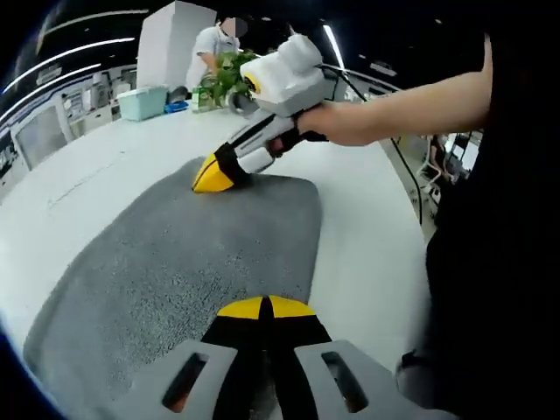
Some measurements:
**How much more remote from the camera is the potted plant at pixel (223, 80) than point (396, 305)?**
16.3 inches

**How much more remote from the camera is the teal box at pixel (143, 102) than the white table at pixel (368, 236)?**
11.6 inches

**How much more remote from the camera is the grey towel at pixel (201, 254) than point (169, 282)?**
0.9 inches

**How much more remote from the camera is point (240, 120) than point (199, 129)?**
4.5 inches

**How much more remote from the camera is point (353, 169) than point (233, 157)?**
6.5 inches

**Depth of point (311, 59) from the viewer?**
4.9 inches

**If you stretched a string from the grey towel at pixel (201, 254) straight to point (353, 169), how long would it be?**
13.0 inches

